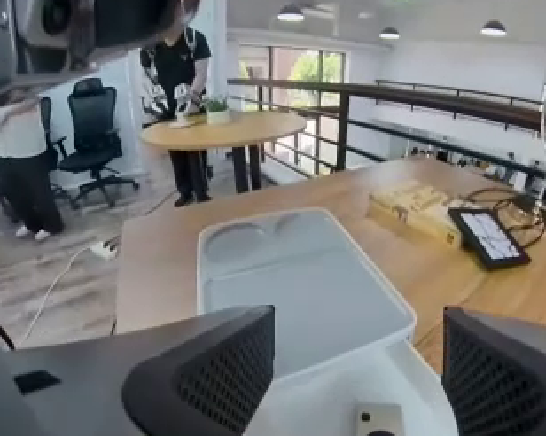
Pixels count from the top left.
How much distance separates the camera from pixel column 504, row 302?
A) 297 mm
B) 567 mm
A) 297 mm
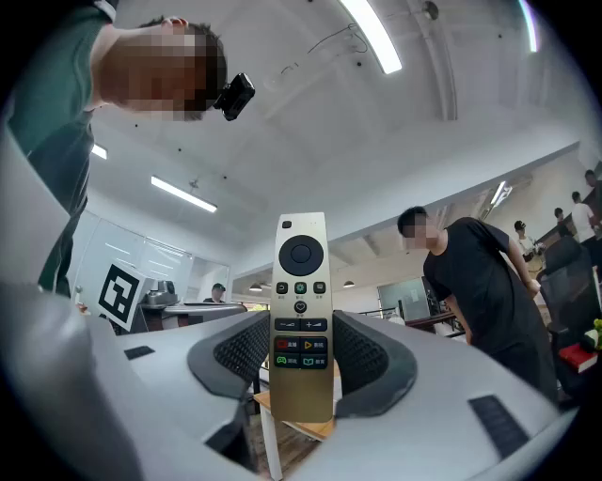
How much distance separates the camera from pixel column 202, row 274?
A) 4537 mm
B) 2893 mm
B) 2893 mm
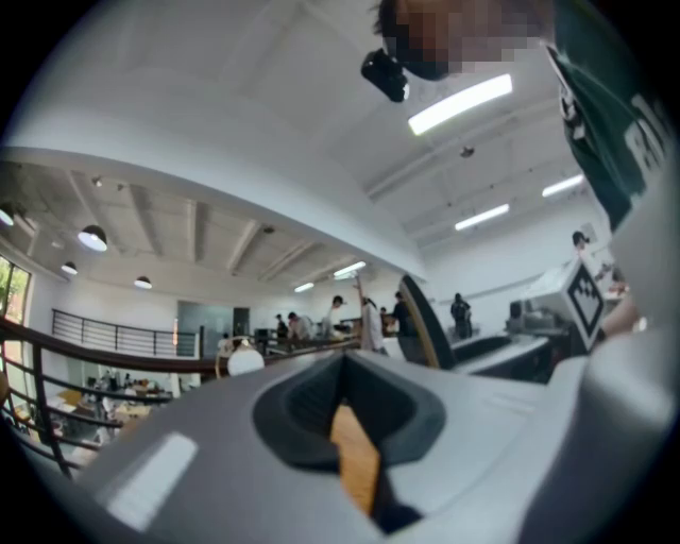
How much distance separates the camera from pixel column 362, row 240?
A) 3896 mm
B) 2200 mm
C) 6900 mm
B) 2200 mm
